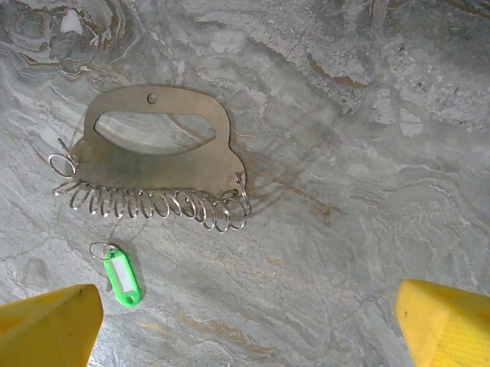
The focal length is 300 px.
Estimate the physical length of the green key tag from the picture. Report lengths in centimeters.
It measures roughly 4.9 centimeters.
